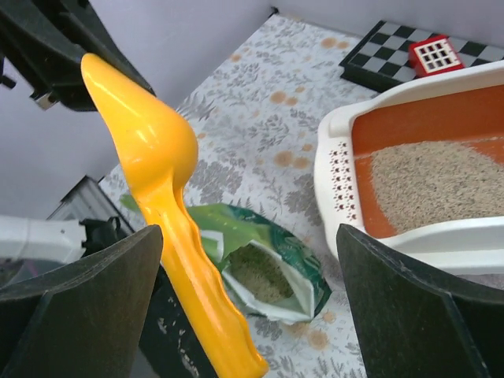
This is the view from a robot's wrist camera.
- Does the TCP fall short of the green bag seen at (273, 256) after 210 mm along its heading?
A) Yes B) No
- B) No
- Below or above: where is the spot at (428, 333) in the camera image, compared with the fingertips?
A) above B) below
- B) below
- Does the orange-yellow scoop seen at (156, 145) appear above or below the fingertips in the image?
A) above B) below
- A) above
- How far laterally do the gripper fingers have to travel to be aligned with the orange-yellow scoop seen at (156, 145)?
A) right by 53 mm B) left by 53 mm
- B) left by 53 mm
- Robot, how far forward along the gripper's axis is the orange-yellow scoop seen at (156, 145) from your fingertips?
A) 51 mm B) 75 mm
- A) 51 mm
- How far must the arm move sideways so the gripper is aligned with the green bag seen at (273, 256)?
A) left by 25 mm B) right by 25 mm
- B) right by 25 mm
